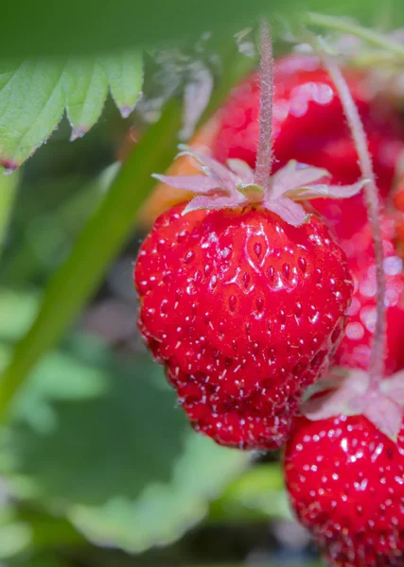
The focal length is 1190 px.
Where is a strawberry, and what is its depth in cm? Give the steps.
Pixel: (242, 300)
Edge pixels: (239, 447), (245, 163)
Apparent size = √((245 − 239)² + (447 − 163)²) = 284 px
Actual size ≈ 3.0 cm
Depth = focal length × actual size ÷ apparent size = 1190 × 3.0 ÷ 284 = 12.6 cm
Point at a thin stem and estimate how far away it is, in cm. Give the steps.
Pixel: (370, 211)
Edge pixels: (316, 43), (378, 381)
Apparent size = √((378 − 316)² + (381 − 43)²) = 344 px
Actual size ≈ 3.9 cm
Depth = focal length × actual size ÷ apparent size = 1190 × 3.9 ÷ 344 = 13.5 cm
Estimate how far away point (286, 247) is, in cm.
12.7
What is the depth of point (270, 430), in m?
0.13
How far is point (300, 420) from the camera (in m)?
0.14
